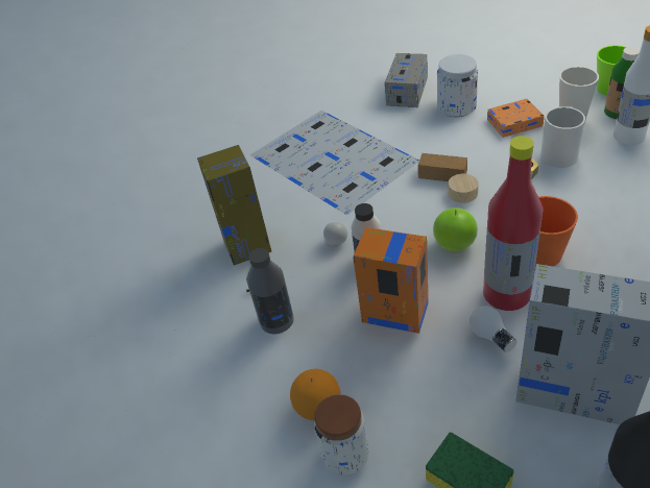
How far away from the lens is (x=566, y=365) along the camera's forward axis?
0.84m

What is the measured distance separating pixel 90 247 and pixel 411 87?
73.9 centimetres

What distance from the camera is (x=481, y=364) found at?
988 mm

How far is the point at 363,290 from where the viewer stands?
1011mm

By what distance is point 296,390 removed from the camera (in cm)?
92.7

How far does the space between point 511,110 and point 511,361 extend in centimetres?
61.1

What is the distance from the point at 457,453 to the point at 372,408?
148 mm

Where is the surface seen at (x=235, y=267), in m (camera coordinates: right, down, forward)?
(-0.159, 0.042, 1.194)

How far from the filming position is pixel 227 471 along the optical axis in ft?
3.02

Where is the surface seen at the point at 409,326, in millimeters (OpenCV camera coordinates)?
(132, 129, 1037)

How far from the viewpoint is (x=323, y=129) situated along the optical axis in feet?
4.78

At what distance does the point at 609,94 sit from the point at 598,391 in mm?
727

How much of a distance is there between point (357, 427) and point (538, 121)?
817mm

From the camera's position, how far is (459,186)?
1234mm

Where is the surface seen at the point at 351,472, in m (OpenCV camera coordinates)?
(0.035, 0.302, 0.886)

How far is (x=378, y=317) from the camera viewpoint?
1047 millimetres

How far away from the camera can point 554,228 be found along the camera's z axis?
1117 mm
